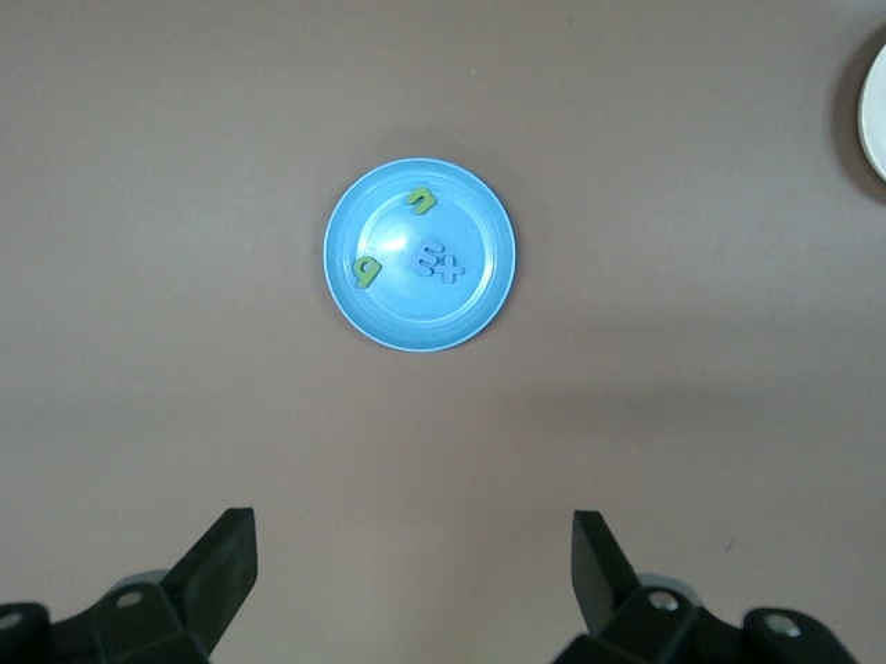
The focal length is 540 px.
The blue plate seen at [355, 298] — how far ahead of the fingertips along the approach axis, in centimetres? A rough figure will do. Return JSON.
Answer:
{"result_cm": 42}
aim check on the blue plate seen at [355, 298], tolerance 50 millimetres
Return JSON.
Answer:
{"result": false}
